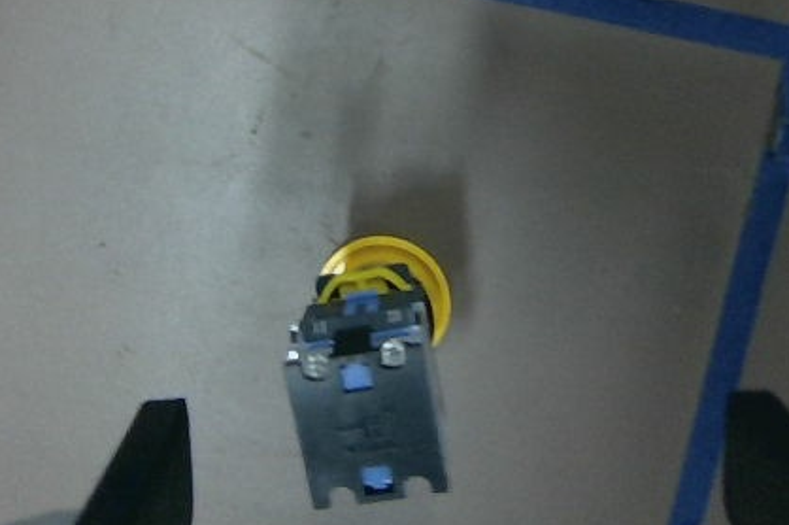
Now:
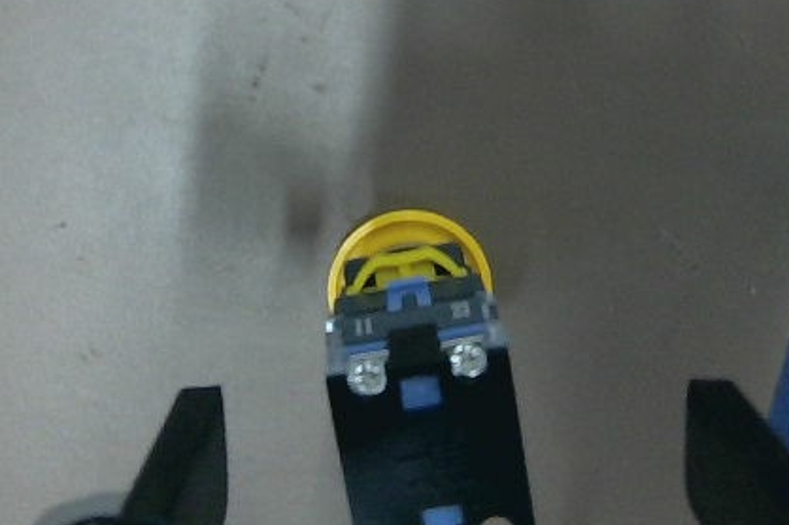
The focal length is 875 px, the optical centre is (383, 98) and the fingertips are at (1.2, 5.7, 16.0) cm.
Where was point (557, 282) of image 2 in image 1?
[507, 298]
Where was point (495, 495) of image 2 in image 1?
[416, 459]
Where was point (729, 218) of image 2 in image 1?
[653, 247]
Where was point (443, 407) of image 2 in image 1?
[373, 389]
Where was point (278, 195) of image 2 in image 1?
[273, 222]
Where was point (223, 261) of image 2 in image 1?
[230, 276]
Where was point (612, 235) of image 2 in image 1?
[554, 260]
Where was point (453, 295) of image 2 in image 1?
[395, 305]
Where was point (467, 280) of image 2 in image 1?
[410, 293]
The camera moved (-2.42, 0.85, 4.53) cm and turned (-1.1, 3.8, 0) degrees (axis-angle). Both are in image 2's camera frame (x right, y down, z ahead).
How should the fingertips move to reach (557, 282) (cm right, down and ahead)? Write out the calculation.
In image 1: (507, 298)
Lens distortion: small
With the camera's turn undone = (507, 298) rotated by (1.1, -3.8, 0) degrees = (448, 279)
Shift in x = 448 - 557 = -109 px
Pixels from centre = 448 - 383 = 65 px
Depth = (focal length · move right - pixels from centre · move ahead) / shift = (875 · (-2.42) - 65 · 4.53) / (-109) = (-2117.5 - 294.45) / (-109) = -2411.95 / (-109) = 22.1 cm
Right of the camera = (x - centre x) · depth / focal length = (557 - 383) · 22.1 / 875 = 4.4 cm
Down from the camera = (y - centre y) · depth / focal length = (282 - 98) · 22.1 / 875 = 4.6 cm
From the fingertips = (right, down, depth) - fingertips = (4.4, 4.6, 22.1) - (1.2, 5.7, 16.0) = (3.2, -1.1, 6.1) cm
Would closing now pinch that exact spot? no
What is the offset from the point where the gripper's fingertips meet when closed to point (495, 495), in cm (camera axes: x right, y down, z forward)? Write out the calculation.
In image 1: (416, 459)
Lens distortion: small
With the camera's turn undone = (416, 459) rotated by (1.1, -3.8, 0) degrees = (358, 439)
Shift in x = 358 - 495 = -137 px
Pixels from centre = 358 - 383 = -25 px
Depth = (focal length · move right - pixels from centre · move ahead) / shift = (875 · (-2.42) - (-25) · 4.53) / (-137) = (-2117.5 - (-113.25)) / (-137) = -2004.25 / (-137) = 14.6 cm
Right of the camera = (x - centre x) · depth / focal length = (495 - 383) · 14.6 / 875 = 1.9 cm
Down from the camera = (y - centre y) · depth / focal length = (495 - 98) · 14.6 / 875 = 6.6 cm
From the fingertips = (right, down, depth) - fingertips = (1.9, 6.6, 14.6) - (1.2, 5.7, 16.0) = (0.7, 0.9, -1.4) cm
Would closing now pinch that exact spot? yes
